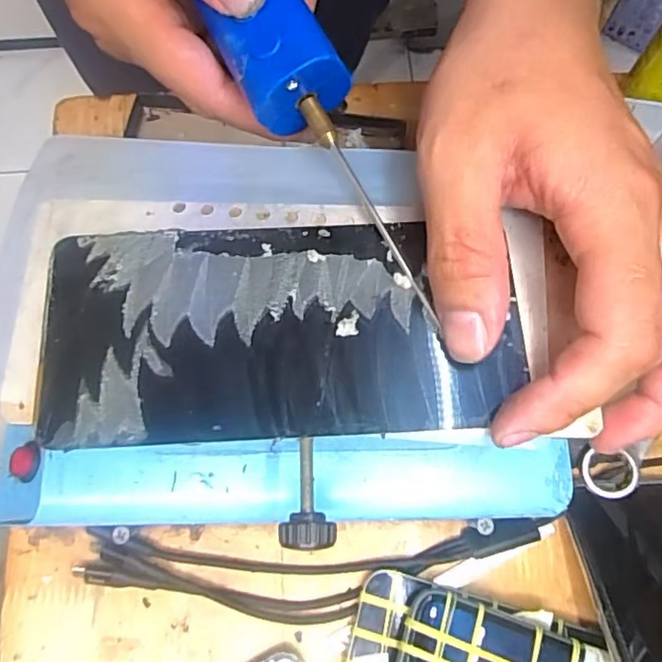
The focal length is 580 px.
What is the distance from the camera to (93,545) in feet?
0.94

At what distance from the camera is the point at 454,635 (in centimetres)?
26.2

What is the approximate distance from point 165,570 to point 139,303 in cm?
16.1

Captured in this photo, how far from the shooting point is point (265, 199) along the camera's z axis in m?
0.21

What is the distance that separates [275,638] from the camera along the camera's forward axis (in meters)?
0.28

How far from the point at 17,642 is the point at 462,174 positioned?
29.2cm

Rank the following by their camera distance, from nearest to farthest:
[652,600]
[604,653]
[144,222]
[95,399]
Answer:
1. [95,399]
2. [144,222]
3. [604,653]
4. [652,600]

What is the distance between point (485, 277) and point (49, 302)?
140mm

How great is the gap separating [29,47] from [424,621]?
4.491 ft

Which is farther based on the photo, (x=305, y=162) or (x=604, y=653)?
(x=604, y=653)

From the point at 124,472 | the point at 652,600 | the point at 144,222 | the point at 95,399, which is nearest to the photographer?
the point at 95,399

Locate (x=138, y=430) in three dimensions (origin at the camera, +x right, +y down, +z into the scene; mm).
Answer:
(-59, 30, 177)

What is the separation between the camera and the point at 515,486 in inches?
9.05

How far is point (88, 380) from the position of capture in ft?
0.59

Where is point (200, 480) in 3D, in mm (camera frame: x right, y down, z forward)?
(-51, 58, 225)

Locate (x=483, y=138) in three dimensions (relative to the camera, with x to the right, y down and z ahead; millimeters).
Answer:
(45, -57, 172)

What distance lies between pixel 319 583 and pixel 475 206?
20.7 cm

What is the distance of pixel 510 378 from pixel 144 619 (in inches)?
8.55

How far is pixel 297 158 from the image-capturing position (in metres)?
0.22

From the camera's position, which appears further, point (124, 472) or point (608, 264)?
point (124, 472)

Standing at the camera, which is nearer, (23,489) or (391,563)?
(23,489)

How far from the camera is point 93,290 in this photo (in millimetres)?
190

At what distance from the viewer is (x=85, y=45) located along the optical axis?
0.58 metres
